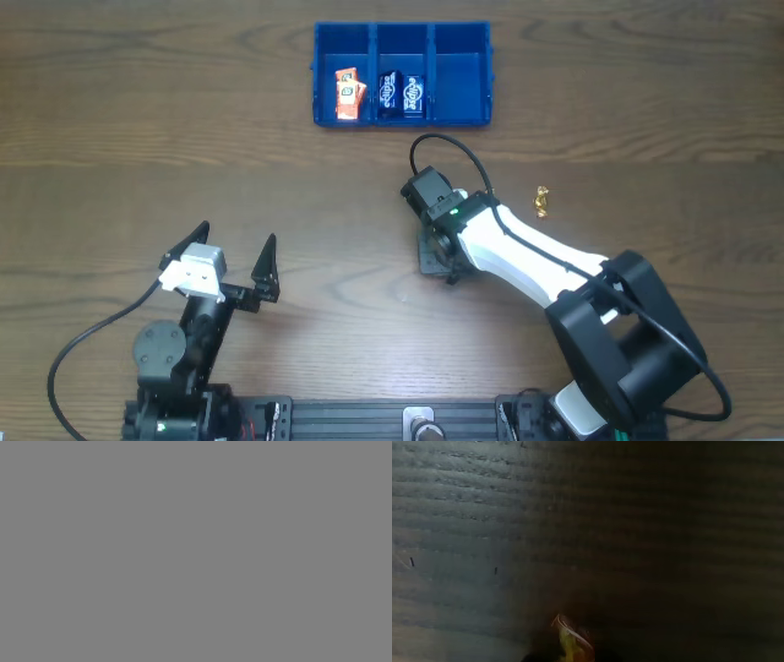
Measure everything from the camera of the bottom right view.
the gold candy @ (569, 652) distance from viewpoint (centimetres) ... 8
point (527, 512) camera range (centimetres) ... 8
point (759, 617) camera distance (centimetres) ... 9
line length the gold candy @ (569, 652) to point (552, 517) (centimetres) ... 4
range to point (743, 614) (centimetres) ... 9
point (423, 507) depth estimate (centimetres) ... 8
